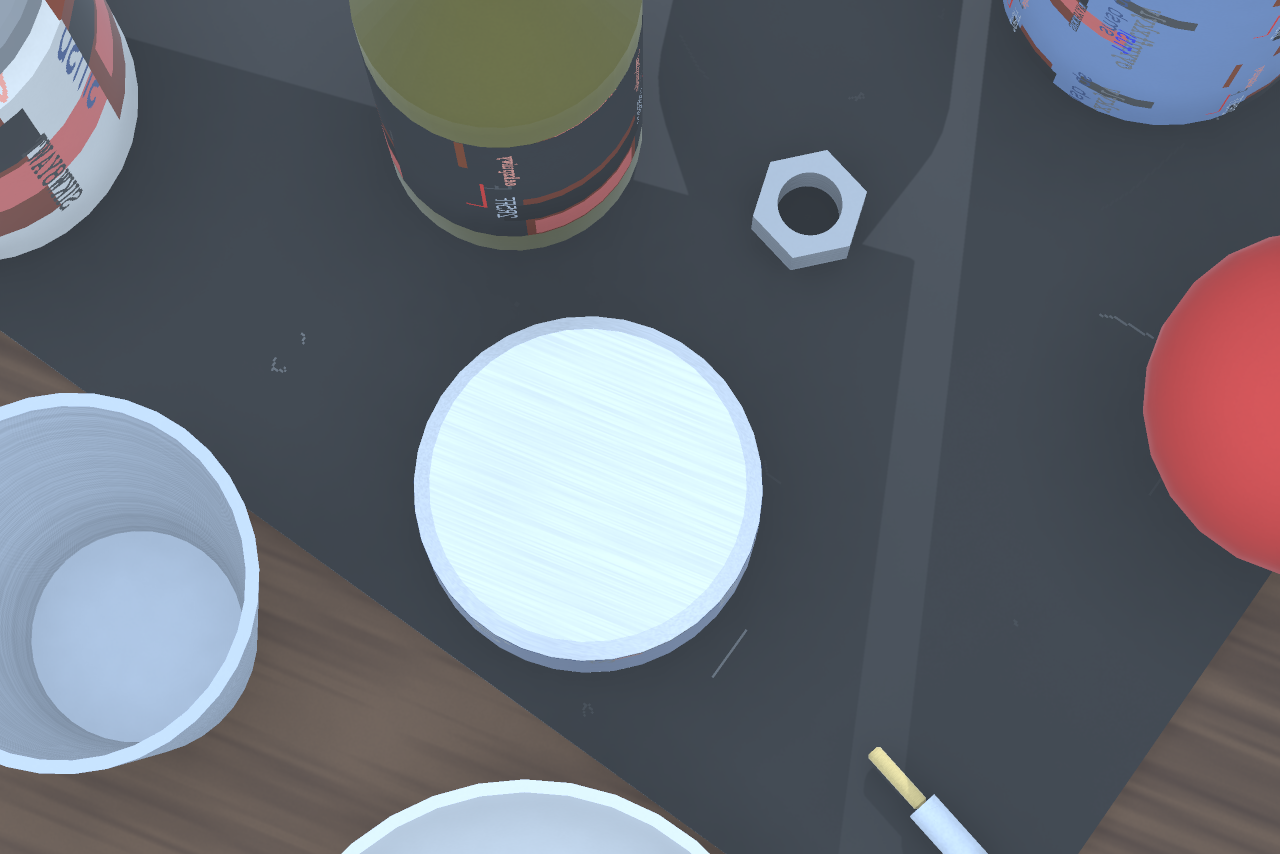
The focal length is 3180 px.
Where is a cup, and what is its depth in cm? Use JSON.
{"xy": [116, 585], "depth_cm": 80.0}
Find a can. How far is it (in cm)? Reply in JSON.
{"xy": [588, 493], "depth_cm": 77.1}
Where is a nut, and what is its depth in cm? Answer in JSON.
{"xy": [819, 177], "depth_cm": 81.1}
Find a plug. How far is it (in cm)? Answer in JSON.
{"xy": [928, 811], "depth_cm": 78.3}
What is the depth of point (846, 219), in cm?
80.5
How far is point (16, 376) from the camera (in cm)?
81.4
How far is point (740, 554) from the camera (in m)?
0.770
